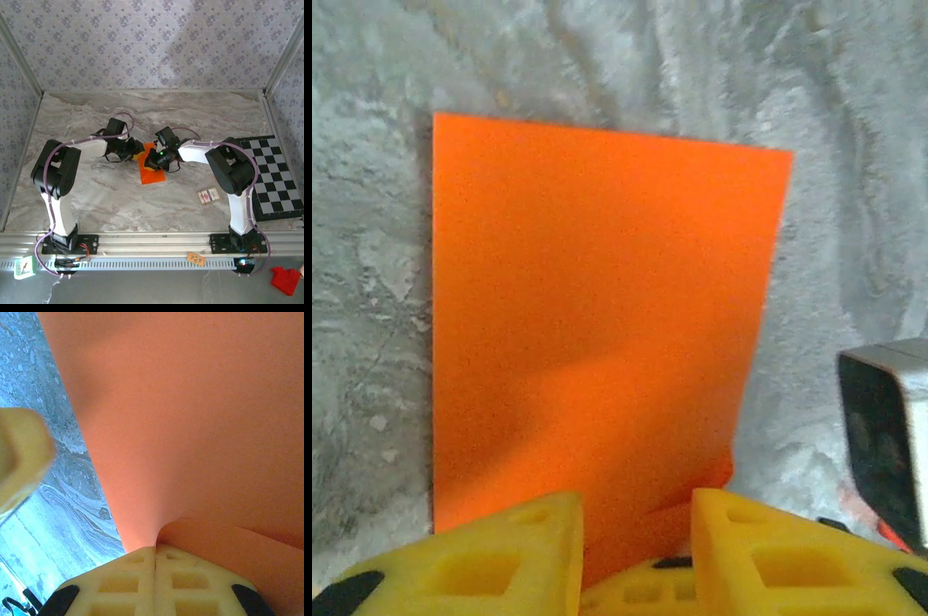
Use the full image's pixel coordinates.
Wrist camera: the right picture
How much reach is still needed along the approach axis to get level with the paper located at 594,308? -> ~2.8 cm
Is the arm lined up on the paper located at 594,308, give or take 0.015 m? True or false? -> false
